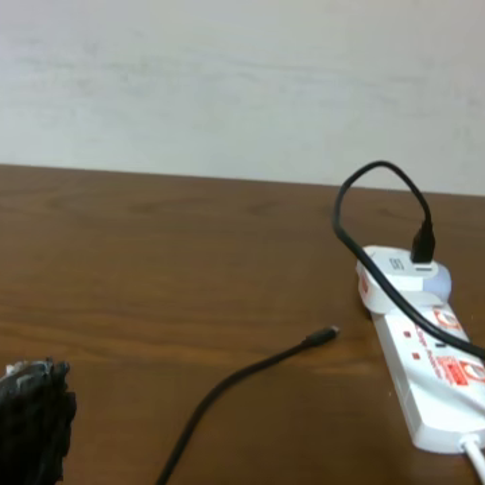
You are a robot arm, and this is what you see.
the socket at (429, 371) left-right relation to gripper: right
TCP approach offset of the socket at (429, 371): 6.4 in
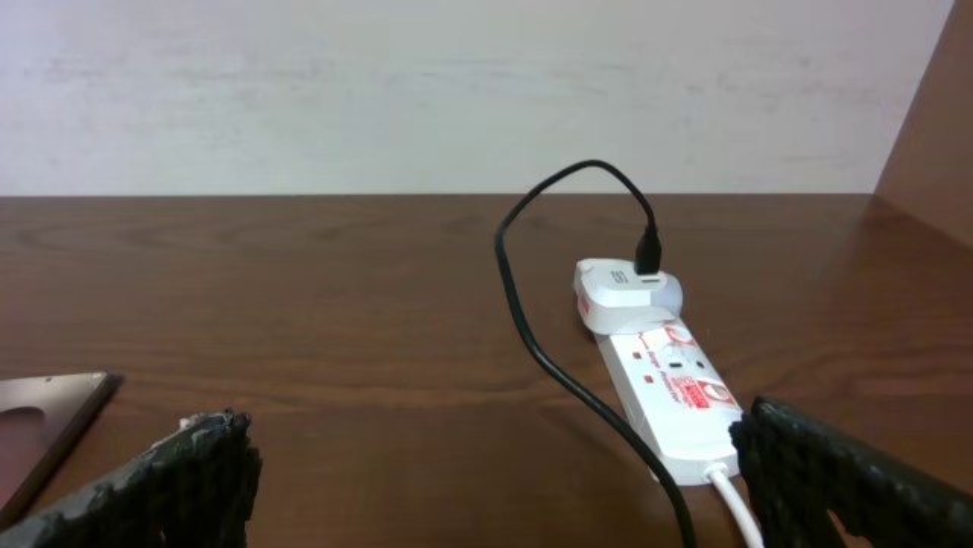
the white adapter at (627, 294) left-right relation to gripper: right
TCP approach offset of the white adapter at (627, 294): 9.3 in
